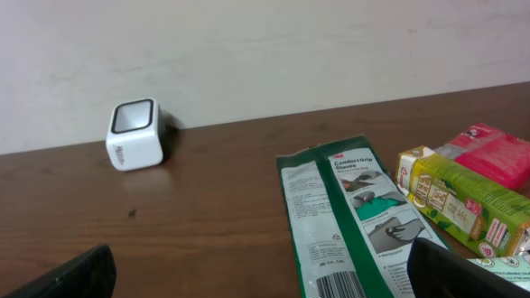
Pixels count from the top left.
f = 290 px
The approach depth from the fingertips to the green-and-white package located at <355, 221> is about 19 cm.
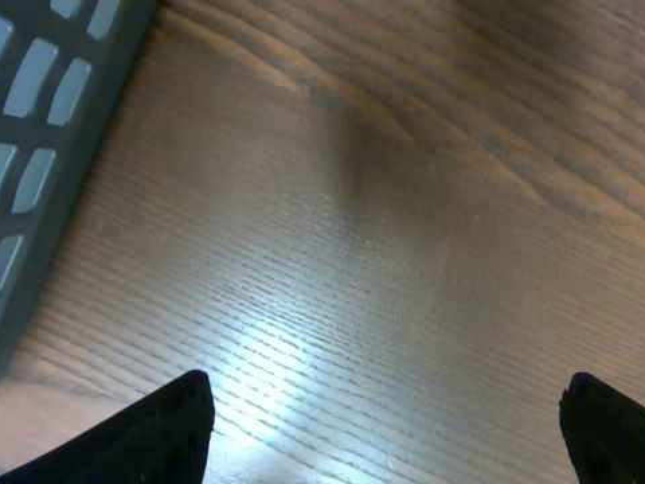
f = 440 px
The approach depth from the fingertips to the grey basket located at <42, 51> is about 8 cm.
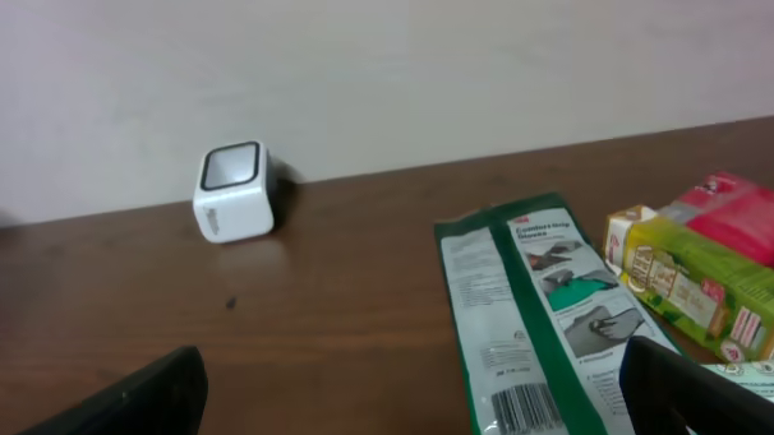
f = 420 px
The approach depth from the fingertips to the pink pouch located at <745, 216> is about 24 cm.
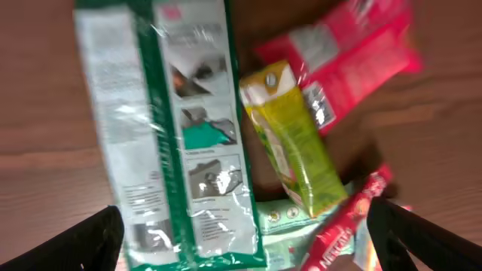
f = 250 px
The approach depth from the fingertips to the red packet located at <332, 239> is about 11 cm.
